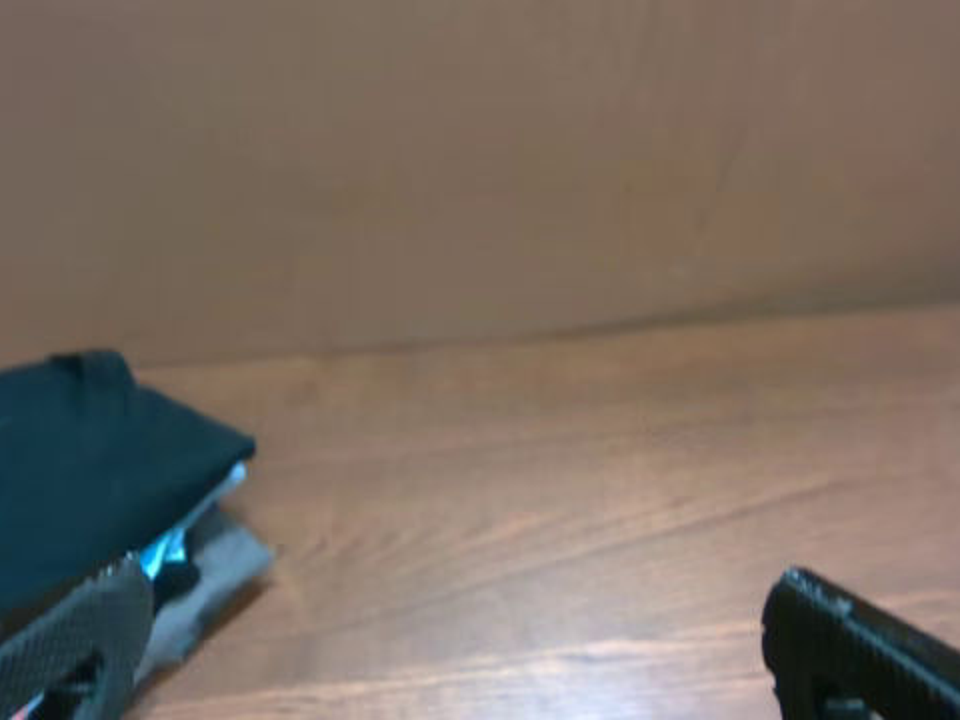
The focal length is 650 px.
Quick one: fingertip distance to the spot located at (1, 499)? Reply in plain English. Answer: I'd put it at 40.7cm.
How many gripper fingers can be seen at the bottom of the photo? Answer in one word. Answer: Two
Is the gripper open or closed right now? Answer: Open
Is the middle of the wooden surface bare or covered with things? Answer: Bare
